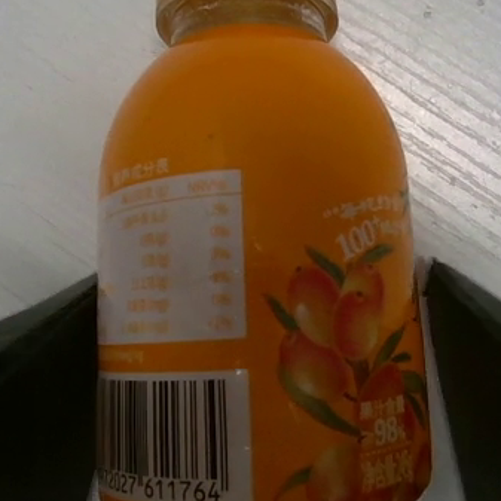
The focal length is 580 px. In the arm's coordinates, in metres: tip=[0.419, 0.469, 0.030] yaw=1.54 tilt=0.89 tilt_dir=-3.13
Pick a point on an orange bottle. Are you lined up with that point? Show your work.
Orange bottle: at (265, 411)
Going straight down, the gripper lands at: (282, 275)
Error right in the picture ≈ 0.003 m
Error up in the picture ≈ -0.014 m
Picture right, in the arm's axes = (cos(yaw), sin(yaw)) = (cos(1.54), sin(1.54)) = (0.031, 1.000)
Picture up, in the arm's axes = (-sin(yaw), cos(yaw)) = (-1.000, 0.031)
Move = error right × picture right + error up × picture up = 0.003 × (0.031, 1.000) + (-0.014) × (-1.000, 0.031) = (0.014, 0.003) m
Target = tip + move = (0.419, 0.469) + (0.014, 0.003) = (0.433, 0.472) m
Distance to move = √(0.014² + 0.003²) = 0.014 m
Lined up (within 0.02 m)? 0.014 < 0.02, so yes
